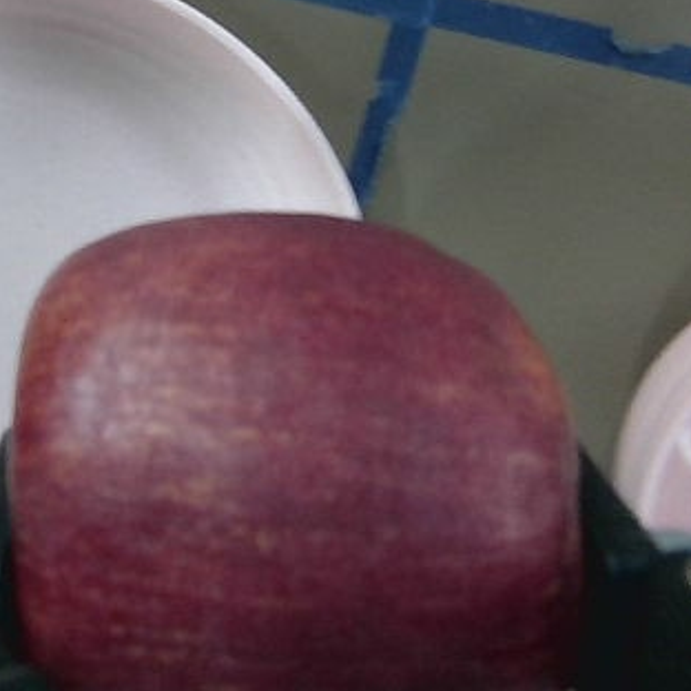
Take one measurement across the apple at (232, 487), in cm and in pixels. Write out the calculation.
True size ≈ 6.4 cm
Endpoints: (9, 487), (574, 487)
Size in pixels = 574 − 9 = 565 px
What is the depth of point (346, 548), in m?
0.104
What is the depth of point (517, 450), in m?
0.113
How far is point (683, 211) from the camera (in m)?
0.292
